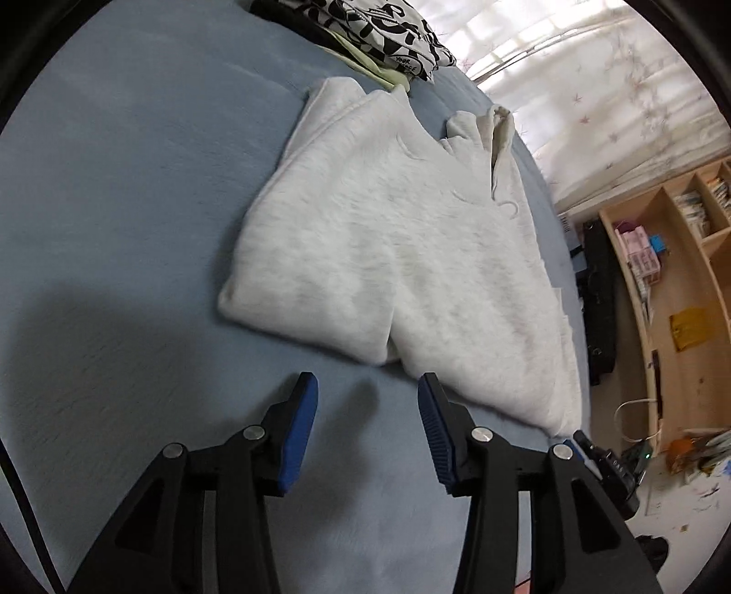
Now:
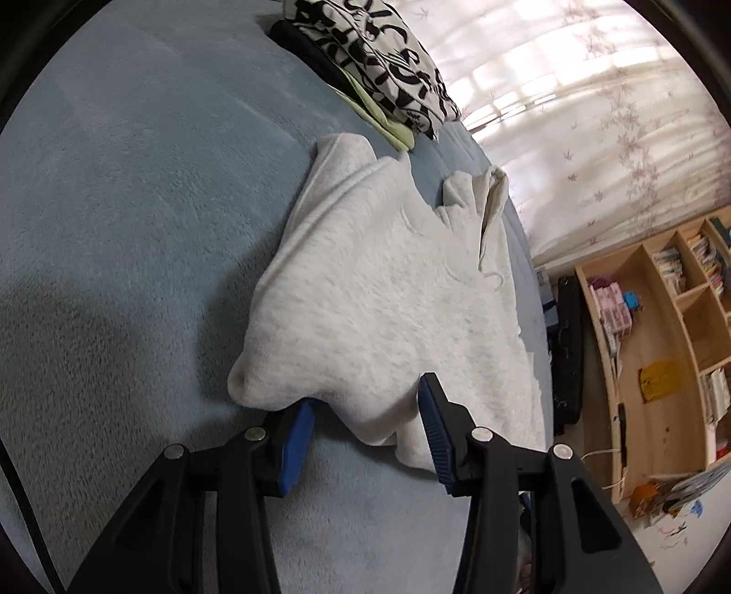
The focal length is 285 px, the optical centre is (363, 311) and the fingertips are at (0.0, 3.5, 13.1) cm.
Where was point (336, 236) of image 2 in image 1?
[314, 163]
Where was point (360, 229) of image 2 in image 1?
[339, 153]
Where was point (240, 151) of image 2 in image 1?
[235, 102]
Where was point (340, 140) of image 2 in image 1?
[327, 83]
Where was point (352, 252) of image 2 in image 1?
[331, 176]
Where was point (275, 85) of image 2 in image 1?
[264, 50]
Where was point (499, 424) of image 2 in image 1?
[521, 339]
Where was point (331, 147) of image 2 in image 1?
[320, 89]
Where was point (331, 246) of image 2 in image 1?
[308, 172]
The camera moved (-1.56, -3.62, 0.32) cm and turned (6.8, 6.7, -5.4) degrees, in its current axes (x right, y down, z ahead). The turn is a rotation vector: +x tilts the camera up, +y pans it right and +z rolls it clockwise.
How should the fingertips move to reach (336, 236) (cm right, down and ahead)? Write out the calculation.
In image 1: (314, 163)
Lens distortion: too large to triangulate
Depth ≈ 13.2 cm
Right of the camera = (x − centre x) × depth ÷ focal length = (336 − 363) × 13.2 ÷ 285 = -1.3 cm
Down from the camera = (y − centre y) × depth ÷ focal length = (236 − 311) × 13.2 ÷ 285 = -3.5 cm
From the fingertips = (right, down, depth) − fingertips = (-1.3, -3.5, 13.2) − (0.0, 3.5, 13.1) = (-1.3, -7.0, 0.1) cm
Is that point where the fingertips would close? no
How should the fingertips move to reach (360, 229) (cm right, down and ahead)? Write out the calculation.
In image 1: (339, 153)
Lens distortion: too large to triangulate
Depth ≈ 15.1 cm
Right of the camera ≈ -0.2 cm
Down from the camera ≈ -4.5 cm
From the fingertips = (right, down, depth) − fingertips = (-0.2, -4.5, 15.1) − (0.0, 3.5, 13.1) = (-0.2, -8.0, 2.0) cm
Is that point where the fingertips would close? no
